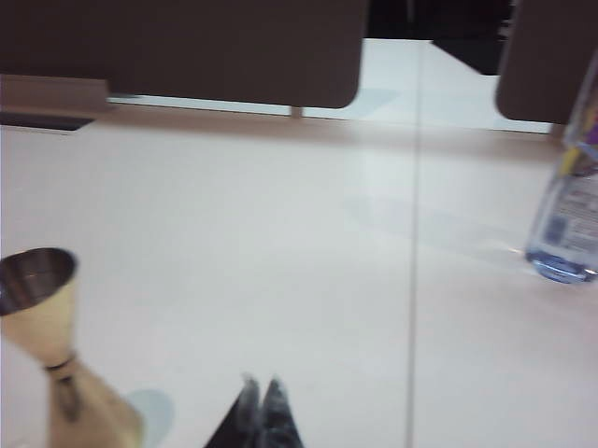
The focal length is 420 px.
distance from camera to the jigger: 19.2 cm.
